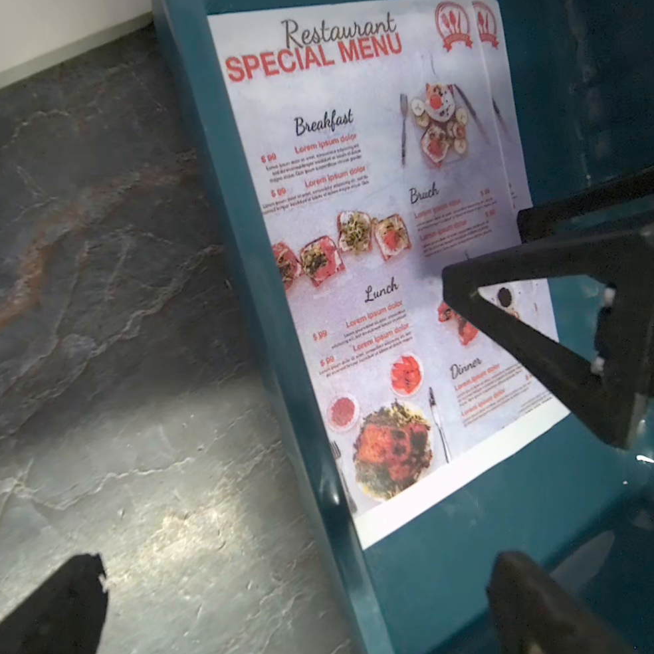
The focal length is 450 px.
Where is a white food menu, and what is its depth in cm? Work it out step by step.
Pixel: (368, 90)
Edges: (350, 3), (479, 473)
Size in the image = √((479 − 350)² + (473 − 3)²) = 487 px
True size ≈ 20.7 cm
Distance = focal length × true size / size in the image = 450 × 20.7 / 487 = 19.1 cm
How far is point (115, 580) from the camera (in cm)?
16.2
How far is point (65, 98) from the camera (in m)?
0.151
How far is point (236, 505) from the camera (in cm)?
17.9
